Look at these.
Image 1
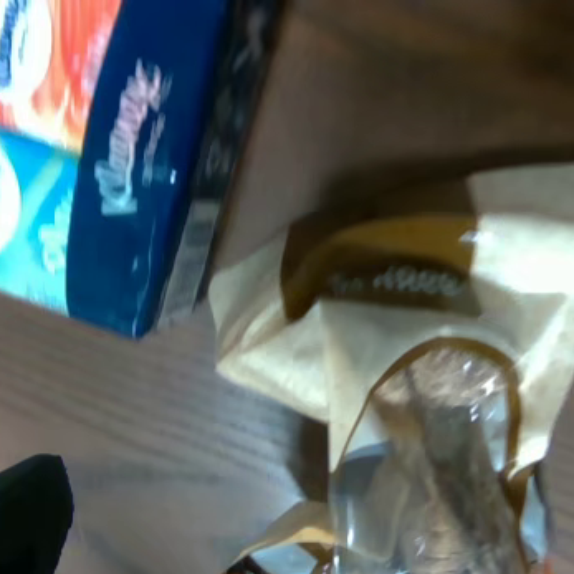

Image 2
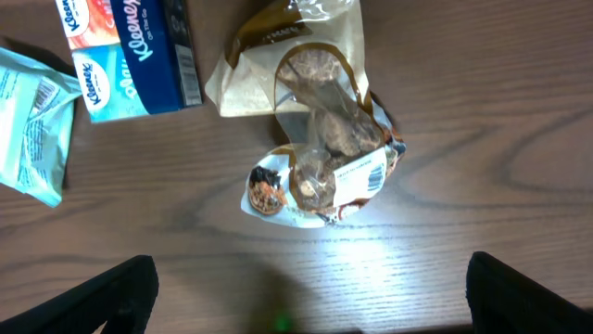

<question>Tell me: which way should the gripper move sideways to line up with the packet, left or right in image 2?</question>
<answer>Left</answer>
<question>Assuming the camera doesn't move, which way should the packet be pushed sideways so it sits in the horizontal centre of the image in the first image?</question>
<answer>Left</answer>
